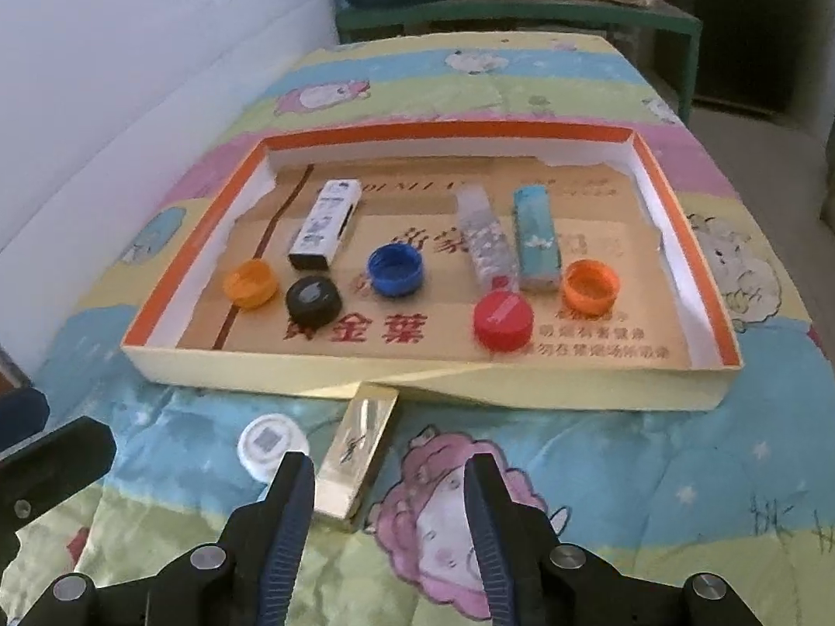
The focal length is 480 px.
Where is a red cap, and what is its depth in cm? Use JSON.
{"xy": [504, 321], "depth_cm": 22.1}
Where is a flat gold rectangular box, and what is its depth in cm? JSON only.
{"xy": [362, 454], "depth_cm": 18.3}
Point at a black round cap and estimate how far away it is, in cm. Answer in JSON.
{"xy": [312, 300], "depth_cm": 24.9}
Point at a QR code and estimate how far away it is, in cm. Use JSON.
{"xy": [269, 442], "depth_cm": 19.8}
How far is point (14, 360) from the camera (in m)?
0.256
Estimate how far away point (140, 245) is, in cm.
34.1
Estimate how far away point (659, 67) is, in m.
1.701
